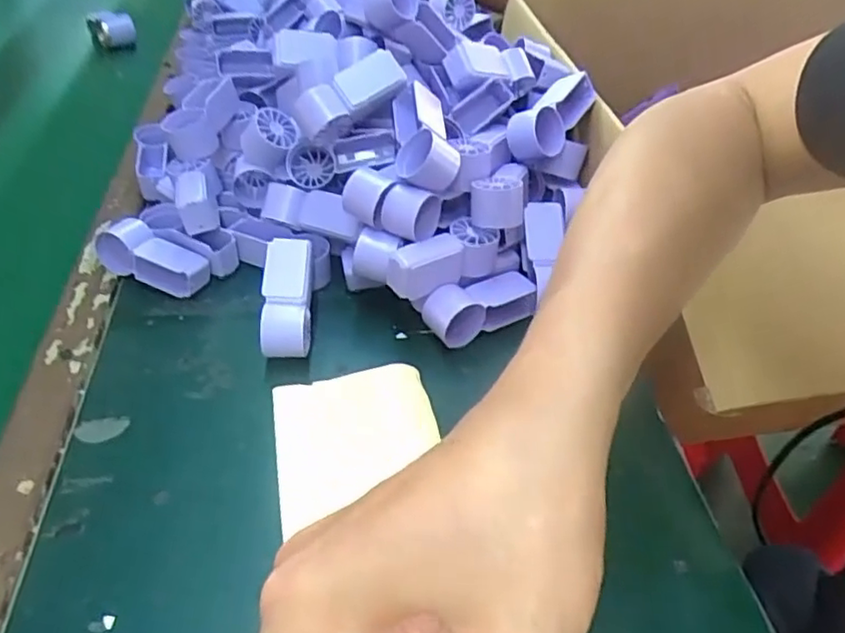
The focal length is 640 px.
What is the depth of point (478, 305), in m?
0.476
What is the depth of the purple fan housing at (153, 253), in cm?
52.0
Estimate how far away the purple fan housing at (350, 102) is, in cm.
49.7
